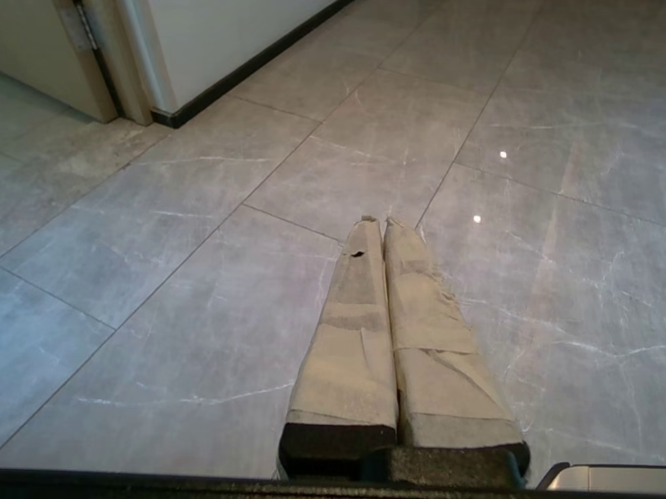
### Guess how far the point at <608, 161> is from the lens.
124.9 centimetres.

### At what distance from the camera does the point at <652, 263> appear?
99.3 centimetres.

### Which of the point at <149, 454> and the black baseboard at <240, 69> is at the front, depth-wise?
The point at <149, 454>.

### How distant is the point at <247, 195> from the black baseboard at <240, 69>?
61.2 centimetres.

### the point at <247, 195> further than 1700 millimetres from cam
No.

